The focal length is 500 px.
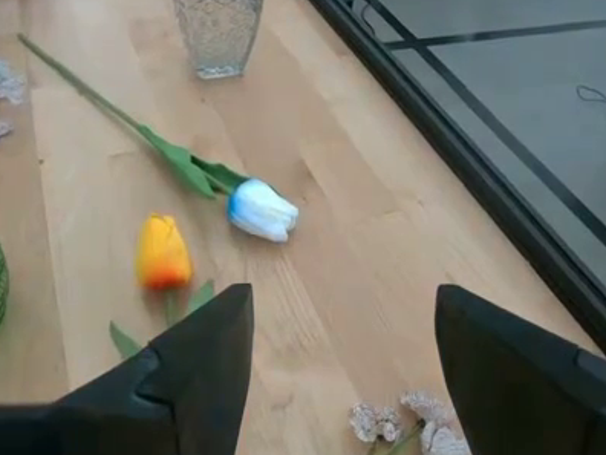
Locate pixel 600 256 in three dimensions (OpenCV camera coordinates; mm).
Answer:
(930, 91, 1539)

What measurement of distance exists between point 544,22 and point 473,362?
2937 mm

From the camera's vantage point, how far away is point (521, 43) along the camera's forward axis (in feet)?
7.713

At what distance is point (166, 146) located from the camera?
36.0cm

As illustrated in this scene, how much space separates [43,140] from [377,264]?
26.1 cm

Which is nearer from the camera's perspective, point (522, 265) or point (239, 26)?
point (522, 265)

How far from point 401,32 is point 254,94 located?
81.14 inches

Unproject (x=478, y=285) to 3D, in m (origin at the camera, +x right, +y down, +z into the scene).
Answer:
(0.115, 0.038, 0.326)

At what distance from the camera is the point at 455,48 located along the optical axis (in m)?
2.254

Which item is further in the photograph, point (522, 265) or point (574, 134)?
point (574, 134)

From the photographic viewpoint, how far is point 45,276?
29.2 cm

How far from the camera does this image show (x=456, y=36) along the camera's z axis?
2325 millimetres

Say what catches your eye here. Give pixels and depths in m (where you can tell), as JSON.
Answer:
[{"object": "white tulip", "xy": [262, 209], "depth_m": 0.315}, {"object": "clear vase", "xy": [216, 9]}]

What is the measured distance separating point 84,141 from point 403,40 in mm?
2116

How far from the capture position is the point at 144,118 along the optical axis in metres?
0.394

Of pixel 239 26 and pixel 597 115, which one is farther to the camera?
pixel 597 115

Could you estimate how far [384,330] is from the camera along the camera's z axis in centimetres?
29.7

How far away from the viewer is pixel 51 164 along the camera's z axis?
1.149 ft
